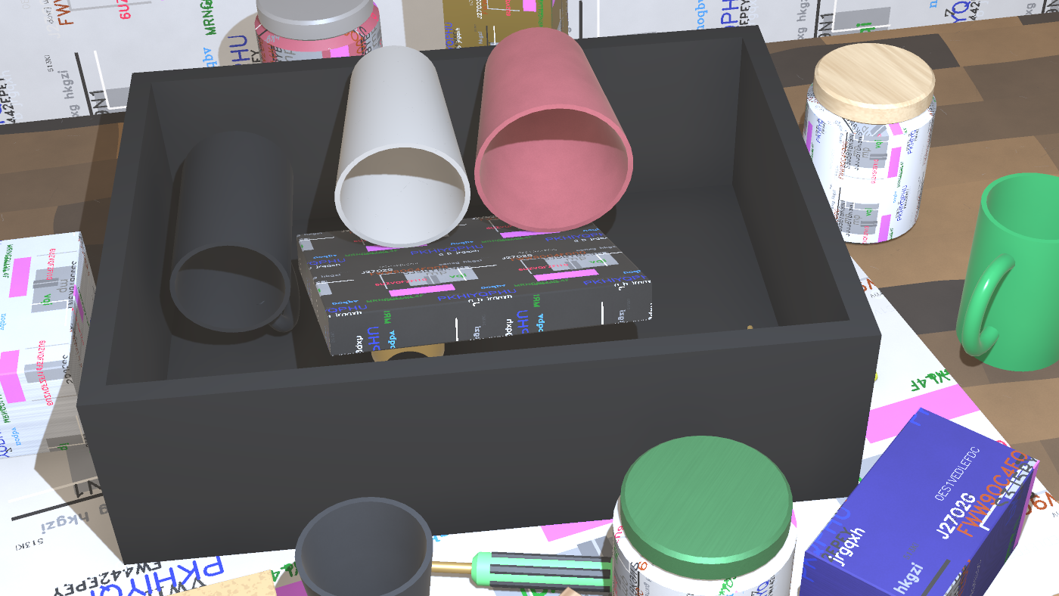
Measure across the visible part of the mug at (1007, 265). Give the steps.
Real size ~ 11.5 cm
Endpoints: (1007, 175), (1007, 370)
Size in pixels = 370 - 175 = 195 px
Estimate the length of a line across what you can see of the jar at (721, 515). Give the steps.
Real size ~ 8.5 cm
Endpoints: (613, 515), (794, 515)
Size in pixels = 794 - 613 = 181 px
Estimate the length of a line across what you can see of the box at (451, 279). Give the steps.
Real size ~ 17.9 cm
Endpoints: (308, 296), (629, 260)
Size in pixels = sqrt((629 - 308)**2 + (296 - 260)**2) = 323 px
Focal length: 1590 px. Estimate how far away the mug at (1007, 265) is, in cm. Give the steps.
Distance = focal length * real size / size in pixels = 1590 * 11.5 / 195 = 93.8 cm
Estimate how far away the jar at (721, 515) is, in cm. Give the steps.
Distance = focal length * real size / size in pixels = 1590 * 8.5 / 181 = 74.7 cm
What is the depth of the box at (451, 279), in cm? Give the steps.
Distance = focal length * real size / size in pixels = 1590 * 17.9 / 323 = 88.1 cm
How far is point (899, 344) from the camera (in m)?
0.966
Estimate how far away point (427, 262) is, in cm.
89.3
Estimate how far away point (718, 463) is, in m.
0.756
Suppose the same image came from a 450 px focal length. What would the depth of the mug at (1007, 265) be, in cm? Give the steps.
Distance = focal length * real size / size in pixels = 450 * 11.5 / 195 = 26.5 cm
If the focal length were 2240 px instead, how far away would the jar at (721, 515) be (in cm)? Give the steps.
Distance = focal length * real size / size in pixels = 2240 * 8.5 / 181 = 105.2 cm
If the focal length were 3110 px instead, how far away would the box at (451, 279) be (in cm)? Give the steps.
Distance = focal length * real size / size in pixels = 3110 * 17.9 / 323 = 172.3 cm
